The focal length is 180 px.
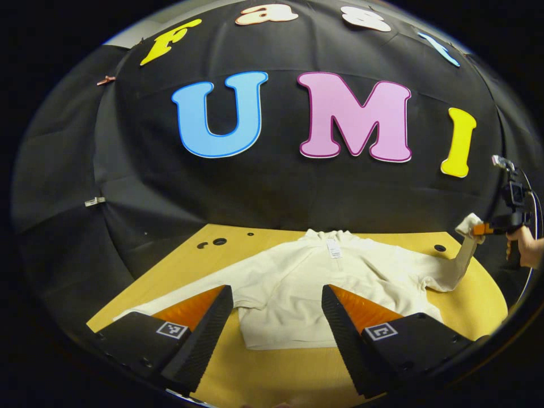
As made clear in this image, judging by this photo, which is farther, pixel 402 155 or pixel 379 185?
pixel 379 185

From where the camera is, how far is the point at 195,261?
521mm

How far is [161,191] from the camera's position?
0.681 m

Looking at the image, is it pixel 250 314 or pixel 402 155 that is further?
pixel 402 155

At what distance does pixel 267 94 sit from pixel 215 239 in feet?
1.947

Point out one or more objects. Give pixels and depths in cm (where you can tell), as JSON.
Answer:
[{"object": "cream garment", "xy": [309, 289], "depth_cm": 38.2}, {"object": "wooden table", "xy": [281, 374]}]

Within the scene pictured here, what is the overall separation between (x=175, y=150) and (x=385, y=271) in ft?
2.660

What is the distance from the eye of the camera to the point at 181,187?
66.4 cm

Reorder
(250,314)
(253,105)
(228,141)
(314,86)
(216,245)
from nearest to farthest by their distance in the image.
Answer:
(250,314) → (314,86) → (253,105) → (228,141) → (216,245)

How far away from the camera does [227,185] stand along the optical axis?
0.627m

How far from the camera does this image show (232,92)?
0.438 metres

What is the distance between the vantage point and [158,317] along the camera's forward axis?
0.077 m

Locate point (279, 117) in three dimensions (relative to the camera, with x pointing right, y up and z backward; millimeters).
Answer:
(17, 279, -458)

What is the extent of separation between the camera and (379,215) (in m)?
0.561

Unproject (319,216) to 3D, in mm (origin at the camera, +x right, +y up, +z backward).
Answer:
(168, -49, -625)

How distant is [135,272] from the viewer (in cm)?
62.0

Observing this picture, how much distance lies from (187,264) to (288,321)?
0.375 m

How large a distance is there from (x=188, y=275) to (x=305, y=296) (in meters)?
0.334
